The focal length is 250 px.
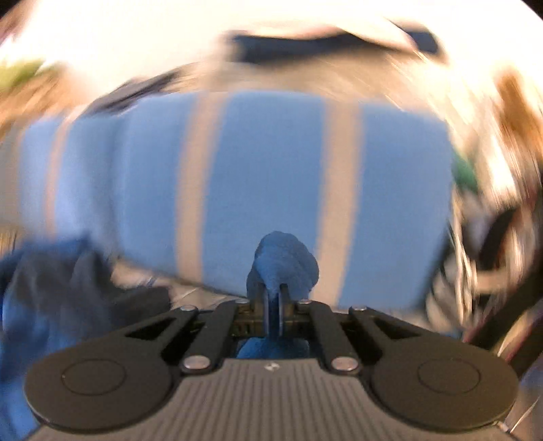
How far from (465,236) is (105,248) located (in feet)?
2.23

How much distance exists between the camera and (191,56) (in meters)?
0.61

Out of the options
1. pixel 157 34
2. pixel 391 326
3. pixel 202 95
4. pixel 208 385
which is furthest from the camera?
pixel 157 34

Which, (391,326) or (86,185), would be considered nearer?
(391,326)

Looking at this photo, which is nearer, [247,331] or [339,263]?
[247,331]

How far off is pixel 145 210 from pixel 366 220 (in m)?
0.37

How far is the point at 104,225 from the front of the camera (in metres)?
0.45

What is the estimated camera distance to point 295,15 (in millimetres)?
346

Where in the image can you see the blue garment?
(282,258)

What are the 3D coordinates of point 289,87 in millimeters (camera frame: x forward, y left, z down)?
(439, -37, -277)

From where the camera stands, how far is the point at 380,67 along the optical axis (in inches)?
15.25

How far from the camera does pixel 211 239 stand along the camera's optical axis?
0.41 metres

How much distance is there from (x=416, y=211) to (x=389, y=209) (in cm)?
4.7

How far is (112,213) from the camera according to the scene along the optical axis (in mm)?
456

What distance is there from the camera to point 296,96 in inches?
14.03

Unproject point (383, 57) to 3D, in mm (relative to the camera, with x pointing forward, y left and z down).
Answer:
(376, -220, -336)

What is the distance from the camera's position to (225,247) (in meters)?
0.41

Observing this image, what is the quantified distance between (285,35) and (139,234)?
0.47m
